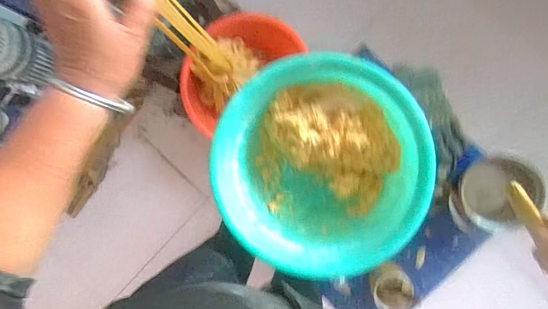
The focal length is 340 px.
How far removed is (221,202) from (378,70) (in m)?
0.401

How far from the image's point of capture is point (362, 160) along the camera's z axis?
0.705 meters

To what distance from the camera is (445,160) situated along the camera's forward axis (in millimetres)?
772

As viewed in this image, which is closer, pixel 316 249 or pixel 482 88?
pixel 316 249

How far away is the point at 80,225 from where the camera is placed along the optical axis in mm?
1332

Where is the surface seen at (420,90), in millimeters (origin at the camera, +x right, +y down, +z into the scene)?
(335, -146, 784)

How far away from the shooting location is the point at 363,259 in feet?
2.189

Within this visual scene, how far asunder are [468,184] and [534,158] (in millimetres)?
143

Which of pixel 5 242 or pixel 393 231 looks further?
pixel 393 231

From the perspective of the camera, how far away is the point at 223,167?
0.717 meters

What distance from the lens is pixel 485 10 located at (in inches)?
31.56

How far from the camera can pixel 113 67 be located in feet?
0.998

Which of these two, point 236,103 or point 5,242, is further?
point 236,103

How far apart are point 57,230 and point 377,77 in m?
1.290

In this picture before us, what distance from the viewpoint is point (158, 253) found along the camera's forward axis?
1.332 meters

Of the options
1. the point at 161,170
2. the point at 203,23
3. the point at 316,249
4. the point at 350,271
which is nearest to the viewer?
the point at 350,271

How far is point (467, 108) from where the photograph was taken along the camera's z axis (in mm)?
907

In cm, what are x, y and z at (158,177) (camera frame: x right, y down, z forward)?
(-45.6, 9.0, 136.0)

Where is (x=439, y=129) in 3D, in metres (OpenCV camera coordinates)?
(0.373, -0.055, 0.775)

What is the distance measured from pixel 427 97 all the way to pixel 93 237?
4.179 ft

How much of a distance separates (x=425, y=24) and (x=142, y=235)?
1.227m

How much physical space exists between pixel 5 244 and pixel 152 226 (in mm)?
1133

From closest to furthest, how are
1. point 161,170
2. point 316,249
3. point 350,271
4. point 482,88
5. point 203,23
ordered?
point 350,271
point 316,249
point 482,88
point 203,23
point 161,170
